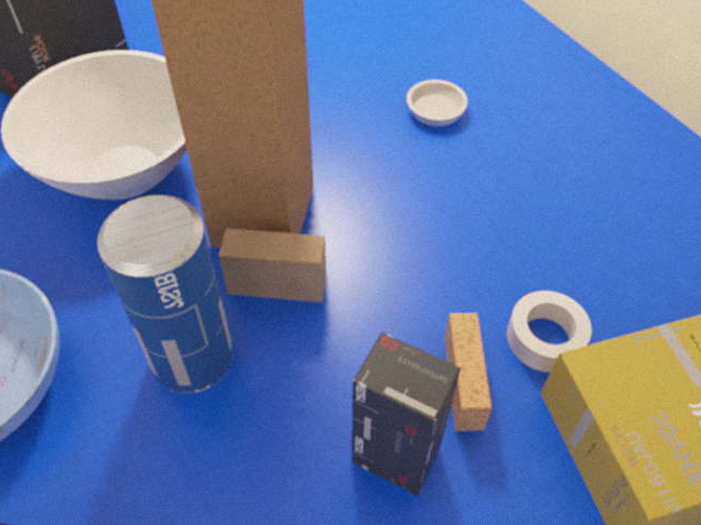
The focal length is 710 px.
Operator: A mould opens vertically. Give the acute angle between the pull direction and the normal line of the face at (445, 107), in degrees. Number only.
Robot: 0
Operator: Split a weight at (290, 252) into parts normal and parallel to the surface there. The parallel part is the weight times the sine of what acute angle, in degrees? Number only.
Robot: 0
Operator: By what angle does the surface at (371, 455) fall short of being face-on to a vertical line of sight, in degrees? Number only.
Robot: 90
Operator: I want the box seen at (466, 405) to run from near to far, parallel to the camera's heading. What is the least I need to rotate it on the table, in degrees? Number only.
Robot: 1
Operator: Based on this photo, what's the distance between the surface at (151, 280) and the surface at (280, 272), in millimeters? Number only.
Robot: 130
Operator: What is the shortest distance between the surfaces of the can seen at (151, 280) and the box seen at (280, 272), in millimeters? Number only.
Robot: 27
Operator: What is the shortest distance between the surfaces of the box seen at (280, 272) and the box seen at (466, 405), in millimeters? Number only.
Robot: 86
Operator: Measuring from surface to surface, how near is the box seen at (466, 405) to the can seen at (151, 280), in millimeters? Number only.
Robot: 139
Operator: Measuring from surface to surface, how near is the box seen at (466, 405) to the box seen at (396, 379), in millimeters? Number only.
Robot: 16
